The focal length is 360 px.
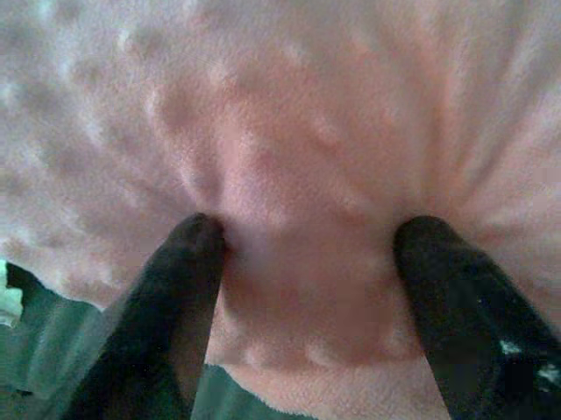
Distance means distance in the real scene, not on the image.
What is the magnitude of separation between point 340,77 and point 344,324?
64 millimetres

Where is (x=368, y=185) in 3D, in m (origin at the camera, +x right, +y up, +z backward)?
(0.022, 0.005, -0.086)

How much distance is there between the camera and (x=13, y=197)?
97mm

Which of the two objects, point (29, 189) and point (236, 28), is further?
point (29, 189)

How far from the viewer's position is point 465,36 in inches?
3.07

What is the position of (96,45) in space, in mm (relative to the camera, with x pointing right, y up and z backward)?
(-43, 38, -82)

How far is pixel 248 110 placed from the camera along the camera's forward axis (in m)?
0.080

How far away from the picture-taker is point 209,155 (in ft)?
0.283

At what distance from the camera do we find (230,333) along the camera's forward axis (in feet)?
0.337

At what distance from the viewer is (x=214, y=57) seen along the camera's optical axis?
7.8 cm

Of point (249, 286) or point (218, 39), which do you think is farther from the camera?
point (249, 286)

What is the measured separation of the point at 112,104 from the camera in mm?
88

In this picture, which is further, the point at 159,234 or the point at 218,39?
the point at 159,234

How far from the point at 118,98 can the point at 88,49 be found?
0.041ft

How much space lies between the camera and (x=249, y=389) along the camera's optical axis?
4.36 inches

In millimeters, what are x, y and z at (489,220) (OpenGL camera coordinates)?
(56, -3, -94)

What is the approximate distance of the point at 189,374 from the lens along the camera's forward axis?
0.069 metres

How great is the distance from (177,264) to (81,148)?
47 millimetres

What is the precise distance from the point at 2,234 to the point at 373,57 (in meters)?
0.112
